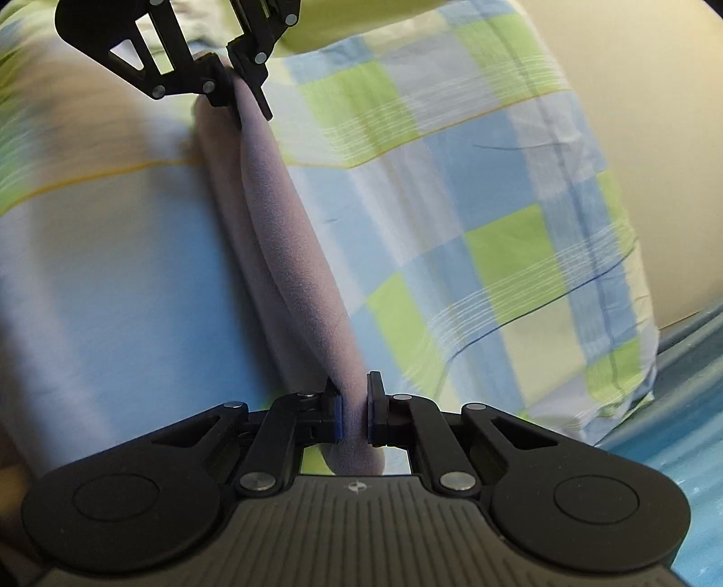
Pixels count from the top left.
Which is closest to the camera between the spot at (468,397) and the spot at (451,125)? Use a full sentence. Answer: Looking at the spot at (468,397) and the spot at (451,125), the camera sits closer to the spot at (451,125).
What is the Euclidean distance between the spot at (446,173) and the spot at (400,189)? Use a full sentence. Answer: In the real scene, the spot at (446,173) and the spot at (400,189) are separated by 8.1 centimeters, point to point.
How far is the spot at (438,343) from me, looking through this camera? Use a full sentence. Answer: The z-distance from the camera to the spot at (438,343) is 53.8 centimeters.
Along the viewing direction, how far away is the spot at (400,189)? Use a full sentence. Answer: The photo places the spot at (400,189) at a depth of 51.8 centimeters.
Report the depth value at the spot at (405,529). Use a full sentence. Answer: From the viewpoint of this photo, the spot at (405,529) is 4.5 centimeters away.
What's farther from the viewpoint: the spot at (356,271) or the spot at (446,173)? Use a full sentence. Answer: When the spot at (356,271) and the spot at (446,173) are compared by camera distance, the farther is the spot at (446,173).
